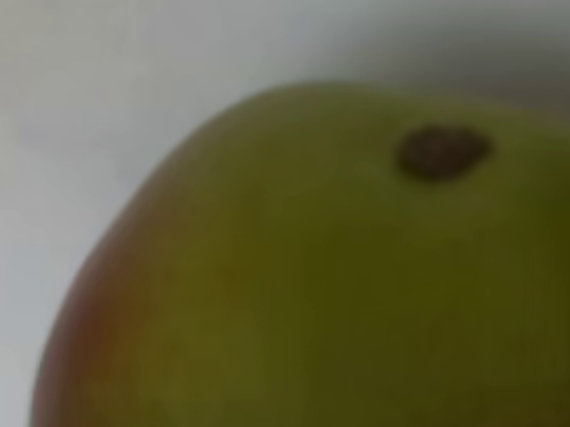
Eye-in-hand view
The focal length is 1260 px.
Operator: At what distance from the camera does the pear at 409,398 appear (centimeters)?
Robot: 9.2 centimeters.
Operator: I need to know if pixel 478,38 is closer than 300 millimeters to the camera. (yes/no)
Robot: Yes.
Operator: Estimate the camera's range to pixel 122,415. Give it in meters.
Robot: 0.099 meters.
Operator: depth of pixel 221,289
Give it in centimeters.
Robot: 9.9 centimeters.
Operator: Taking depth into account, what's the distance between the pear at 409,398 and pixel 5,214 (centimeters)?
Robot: 9.4 centimeters.
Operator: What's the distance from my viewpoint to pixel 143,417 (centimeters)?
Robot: 9.8 centimeters.
